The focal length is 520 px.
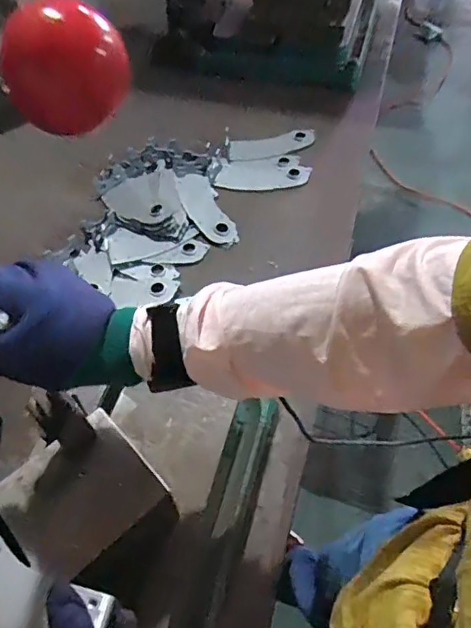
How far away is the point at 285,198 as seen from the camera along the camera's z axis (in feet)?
3.125

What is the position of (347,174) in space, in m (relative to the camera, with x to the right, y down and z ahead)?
(0.311, -0.390, 1.455)

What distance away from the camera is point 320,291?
35.0 centimetres

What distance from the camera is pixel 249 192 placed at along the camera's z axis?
935 millimetres

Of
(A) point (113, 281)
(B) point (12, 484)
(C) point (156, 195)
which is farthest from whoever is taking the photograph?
(C) point (156, 195)

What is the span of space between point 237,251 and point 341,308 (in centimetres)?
54.3

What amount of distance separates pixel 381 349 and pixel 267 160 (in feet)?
2.362

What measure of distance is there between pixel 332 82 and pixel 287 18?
0.171m

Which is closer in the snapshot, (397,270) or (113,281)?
(397,270)

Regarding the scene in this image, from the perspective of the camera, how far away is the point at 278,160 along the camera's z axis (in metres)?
0.987

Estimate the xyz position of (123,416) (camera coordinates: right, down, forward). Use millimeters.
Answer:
(-128, 115, 595)

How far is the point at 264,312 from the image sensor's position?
359 millimetres

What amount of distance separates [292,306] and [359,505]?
1.075 m

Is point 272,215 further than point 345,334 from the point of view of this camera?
Yes

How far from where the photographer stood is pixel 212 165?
953mm

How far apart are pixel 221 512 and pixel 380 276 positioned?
1.203 ft

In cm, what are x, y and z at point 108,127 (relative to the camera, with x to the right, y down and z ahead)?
(-25.7, -37.8, 104.2)

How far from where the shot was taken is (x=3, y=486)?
48.8cm

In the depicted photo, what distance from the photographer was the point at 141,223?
86.6 cm

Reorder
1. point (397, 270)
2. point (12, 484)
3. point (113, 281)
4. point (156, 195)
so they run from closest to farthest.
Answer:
point (397, 270) → point (12, 484) → point (113, 281) → point (156, 195)

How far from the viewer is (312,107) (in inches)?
47.48

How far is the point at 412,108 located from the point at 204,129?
1460mm

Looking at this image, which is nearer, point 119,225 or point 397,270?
point 397,270
